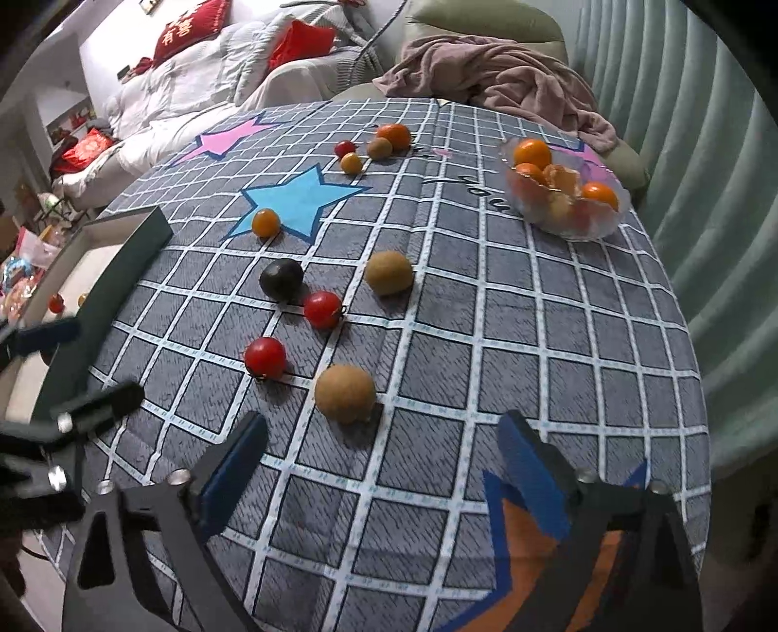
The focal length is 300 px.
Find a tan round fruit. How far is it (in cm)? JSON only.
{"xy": [344, 391], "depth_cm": 12.2}
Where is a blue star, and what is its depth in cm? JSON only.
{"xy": [298, 201], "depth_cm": 23.9}
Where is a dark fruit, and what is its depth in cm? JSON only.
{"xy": [282, 277], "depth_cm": 16.3}
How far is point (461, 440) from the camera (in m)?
0.129
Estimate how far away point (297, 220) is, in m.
0.222
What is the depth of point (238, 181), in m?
0.276
